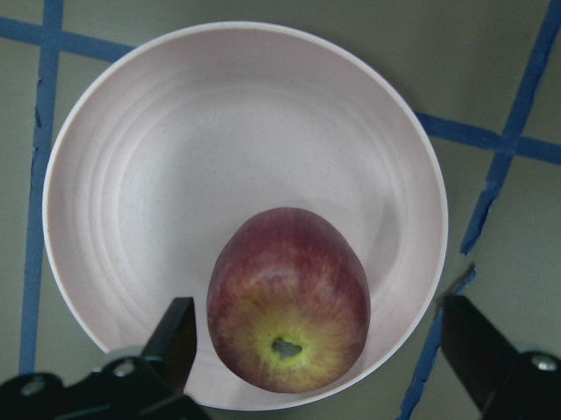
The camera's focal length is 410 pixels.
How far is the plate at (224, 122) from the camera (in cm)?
19.5
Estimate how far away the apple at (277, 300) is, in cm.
17.2
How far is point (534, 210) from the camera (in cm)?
21.9
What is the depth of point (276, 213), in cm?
20.2
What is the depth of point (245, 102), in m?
0.205
